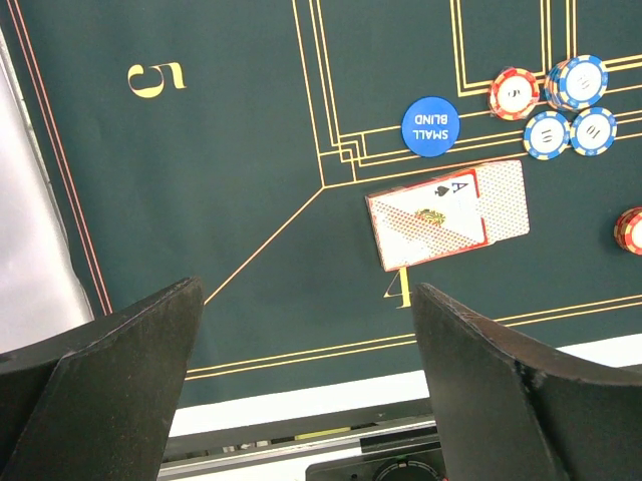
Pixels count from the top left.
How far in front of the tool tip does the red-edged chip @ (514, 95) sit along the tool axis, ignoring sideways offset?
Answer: Approx. 21.7 cm.
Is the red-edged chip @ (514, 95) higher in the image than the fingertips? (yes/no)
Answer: Yes.
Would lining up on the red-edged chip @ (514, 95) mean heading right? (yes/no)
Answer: Yes
